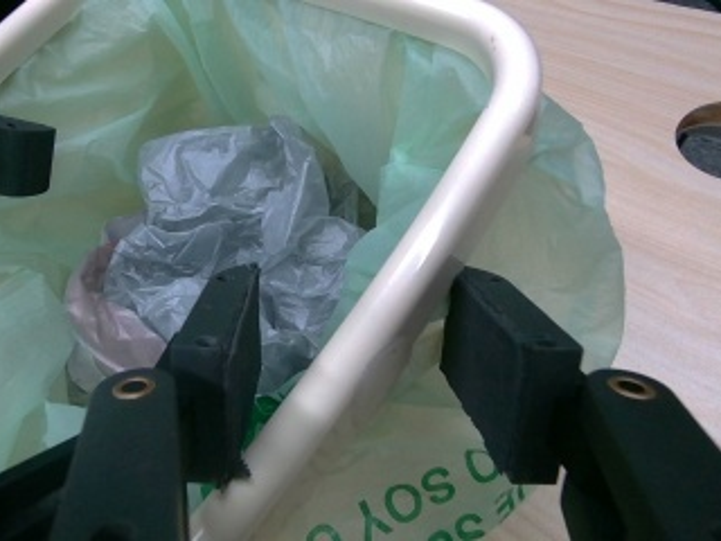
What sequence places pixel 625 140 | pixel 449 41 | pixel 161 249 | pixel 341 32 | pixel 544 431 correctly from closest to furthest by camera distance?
pixel 544 431
pixel 449 41
pixel 341 32
pixel 161 249
pixel 625 140

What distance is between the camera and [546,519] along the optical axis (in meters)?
0.20

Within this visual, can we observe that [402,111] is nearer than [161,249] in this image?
Yes

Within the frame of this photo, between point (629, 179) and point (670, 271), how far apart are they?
52 millimetres

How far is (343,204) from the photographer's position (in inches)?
7.12

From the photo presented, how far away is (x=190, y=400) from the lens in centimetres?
6.6

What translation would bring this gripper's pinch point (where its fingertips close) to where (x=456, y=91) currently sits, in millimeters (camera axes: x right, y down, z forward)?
(24, -47, 1)

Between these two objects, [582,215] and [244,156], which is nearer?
[582,215]

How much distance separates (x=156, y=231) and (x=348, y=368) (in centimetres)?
11.4

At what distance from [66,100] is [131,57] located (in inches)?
1.10

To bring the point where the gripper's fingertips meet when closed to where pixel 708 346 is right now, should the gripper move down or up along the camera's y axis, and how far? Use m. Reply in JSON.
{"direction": "down", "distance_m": 0.025}

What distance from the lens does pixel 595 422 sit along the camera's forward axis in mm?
63

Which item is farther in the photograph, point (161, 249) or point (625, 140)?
point (625, 140)

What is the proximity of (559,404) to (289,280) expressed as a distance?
9.6 cm

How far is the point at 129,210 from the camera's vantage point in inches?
7.67

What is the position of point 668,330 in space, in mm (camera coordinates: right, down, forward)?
(130, 26, 222)

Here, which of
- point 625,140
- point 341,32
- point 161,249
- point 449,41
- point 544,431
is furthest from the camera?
point 625,140

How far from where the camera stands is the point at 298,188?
0.16 meters

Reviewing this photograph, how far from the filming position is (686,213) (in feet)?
0.80

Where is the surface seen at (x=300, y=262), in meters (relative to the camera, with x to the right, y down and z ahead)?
(-0.019, -0.003, 0.154)

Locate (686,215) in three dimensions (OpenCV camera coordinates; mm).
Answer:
(151, -26, 244)

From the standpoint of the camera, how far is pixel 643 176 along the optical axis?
25.6 cm

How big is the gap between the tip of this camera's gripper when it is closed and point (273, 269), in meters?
0.05

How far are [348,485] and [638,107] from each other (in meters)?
0.27

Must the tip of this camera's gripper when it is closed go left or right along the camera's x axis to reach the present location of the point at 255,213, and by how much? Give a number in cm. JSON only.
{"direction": "left", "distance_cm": 3.3}

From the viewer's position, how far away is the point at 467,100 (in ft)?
0.36
